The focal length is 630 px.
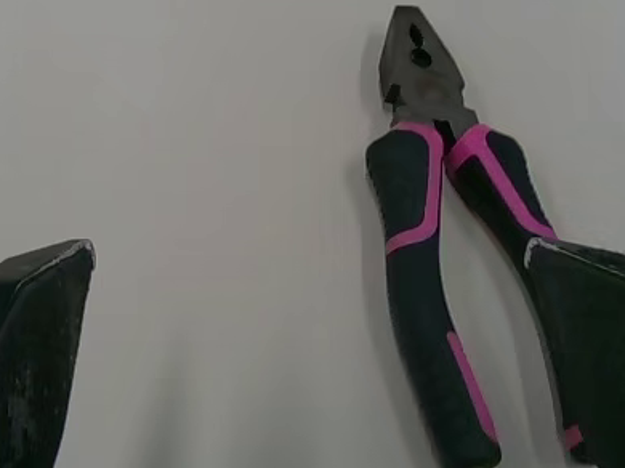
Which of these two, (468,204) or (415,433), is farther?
(468,204)

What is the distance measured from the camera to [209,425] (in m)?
0.148

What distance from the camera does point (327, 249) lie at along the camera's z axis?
0.178 m

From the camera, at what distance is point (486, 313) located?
0.176 meters

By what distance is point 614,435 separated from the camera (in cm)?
8.4

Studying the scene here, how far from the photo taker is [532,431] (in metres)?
0.161

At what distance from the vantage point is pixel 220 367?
15.6 centimetres

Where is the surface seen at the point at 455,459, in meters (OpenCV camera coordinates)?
(0.033, 0.052, 0.150)

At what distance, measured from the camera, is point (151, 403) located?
148 millimetres

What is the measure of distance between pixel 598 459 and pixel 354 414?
0.242ft

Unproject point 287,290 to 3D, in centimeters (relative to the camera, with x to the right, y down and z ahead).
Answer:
(-0.7, 1.5, 17.0)

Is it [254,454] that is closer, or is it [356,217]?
[254,454]

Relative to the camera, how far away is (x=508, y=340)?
0.173 metres

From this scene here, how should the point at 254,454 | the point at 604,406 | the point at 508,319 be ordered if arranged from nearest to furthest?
the point at 604,406 < the point at 254,454 < the point at 508,319

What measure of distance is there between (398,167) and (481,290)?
42 mm

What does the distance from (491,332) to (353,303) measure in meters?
0.037

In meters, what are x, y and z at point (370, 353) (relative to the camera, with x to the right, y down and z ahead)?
(0.015, 0.031, 0.164)

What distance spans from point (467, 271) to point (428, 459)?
2.11 inches

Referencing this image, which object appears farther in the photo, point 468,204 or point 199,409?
point 468,204

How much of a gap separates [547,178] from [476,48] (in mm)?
60

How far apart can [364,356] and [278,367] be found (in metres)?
0.023

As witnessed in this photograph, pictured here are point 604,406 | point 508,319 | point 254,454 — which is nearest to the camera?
point 604,406

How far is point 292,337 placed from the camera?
163mm
